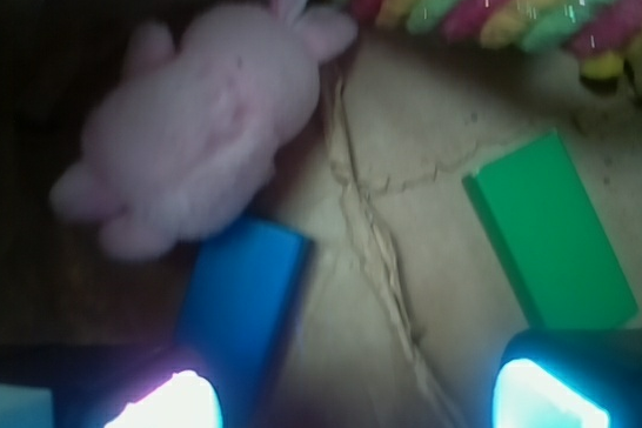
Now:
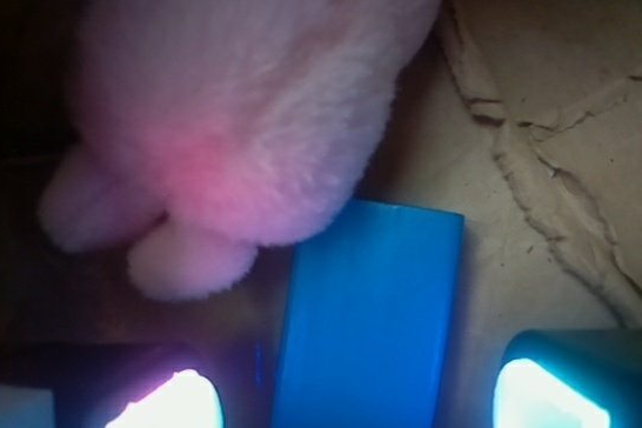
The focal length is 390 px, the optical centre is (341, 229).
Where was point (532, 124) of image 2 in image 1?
[369, 185]
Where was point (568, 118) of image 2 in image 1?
[394, 185]
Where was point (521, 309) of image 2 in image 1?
[342, 305]
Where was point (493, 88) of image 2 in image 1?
[351, 156]
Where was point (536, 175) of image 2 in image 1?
[366, 219]
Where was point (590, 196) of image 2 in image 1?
[397, 239]
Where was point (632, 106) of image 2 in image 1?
[435, 185]
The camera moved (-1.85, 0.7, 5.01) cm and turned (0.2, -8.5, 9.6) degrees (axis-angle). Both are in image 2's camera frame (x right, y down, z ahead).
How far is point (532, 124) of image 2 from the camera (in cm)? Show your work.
Match in image 1: (369, 185)
Lens distortion: small
Corrected for the turn = (369, 185) rotated by (-0.2, 8.5, -9.6) degrees = (420, 176)
Shift in x = 420 − 532 = -112 px
Pixels from centre = 420 − 341 = 79 px
Depth = (focal length × move right − pixels from centre × move ahead) ÷ shift = (390 × (-1.85) − 79 × 5.01) ÷ (-112) = (-721.5 − 395.79) ÷ (-112) = -1117.29 ÷ (-112) = 10.0 cm
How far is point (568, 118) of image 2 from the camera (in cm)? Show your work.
Match in image 1: (394, 185)
Lens distortion: too large to triangulate
Depth by eye ≈ 9.6 cm
